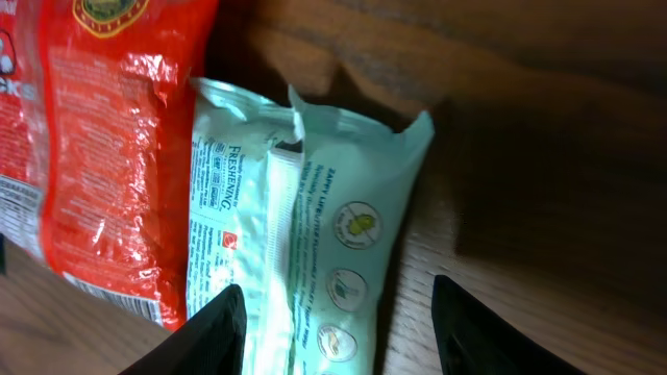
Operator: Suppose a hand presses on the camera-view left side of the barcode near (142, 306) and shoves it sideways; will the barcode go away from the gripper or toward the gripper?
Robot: toward the gripper
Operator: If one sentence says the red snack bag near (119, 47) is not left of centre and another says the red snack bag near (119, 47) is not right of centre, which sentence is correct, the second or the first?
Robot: the second
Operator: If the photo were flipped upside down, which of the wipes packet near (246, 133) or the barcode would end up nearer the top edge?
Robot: the barcode
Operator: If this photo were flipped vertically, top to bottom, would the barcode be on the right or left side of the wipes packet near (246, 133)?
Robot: left
